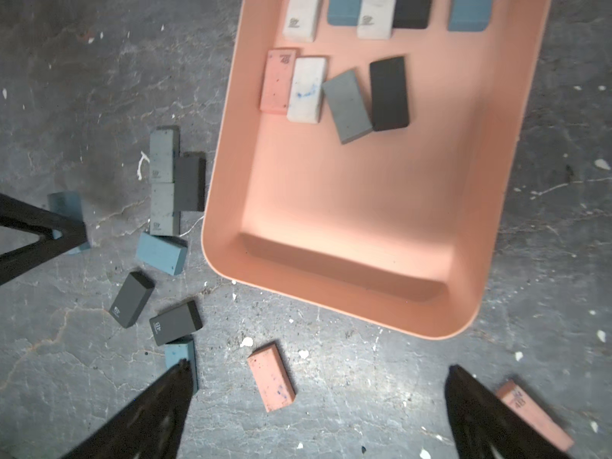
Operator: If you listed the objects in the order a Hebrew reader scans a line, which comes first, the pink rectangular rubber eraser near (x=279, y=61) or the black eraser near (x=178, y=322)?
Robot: the pink rectangular rubber eraser
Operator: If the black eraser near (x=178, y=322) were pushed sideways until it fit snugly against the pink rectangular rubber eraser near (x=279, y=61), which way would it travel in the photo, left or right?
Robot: right
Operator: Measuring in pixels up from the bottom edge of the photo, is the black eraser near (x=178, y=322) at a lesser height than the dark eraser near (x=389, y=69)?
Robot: yes
